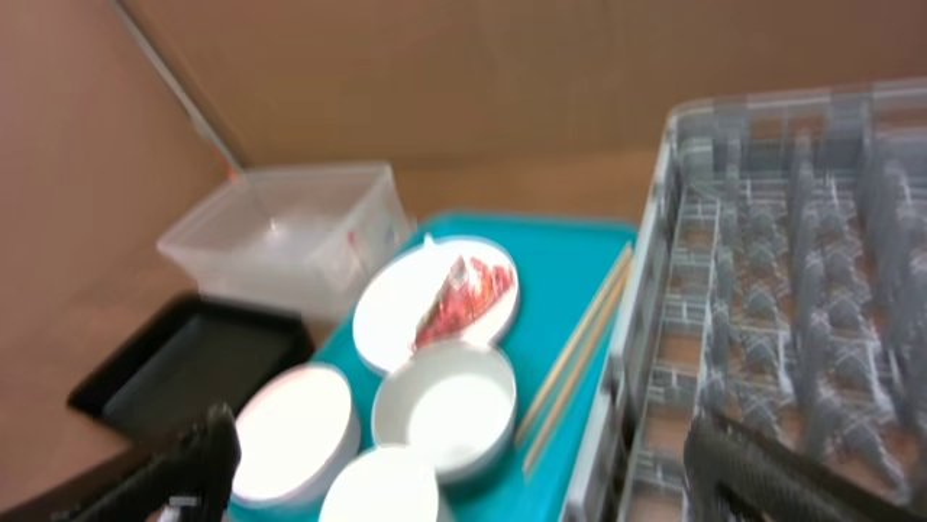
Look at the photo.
The chopstick located at (603,311) — how far ahead of the fingertips along the approach axis, in centimeters? Answer: 31.1 centimeters
Give the along-axis distance from the fingertip plane to the bowl located at (445,398). [centimeters] Answer: 25.9 centimeters
By how much, and which way, is the chopstick located at (603,311) off to the side of the gripper, in centimeters? Answer: Right by 13.3 centimeters
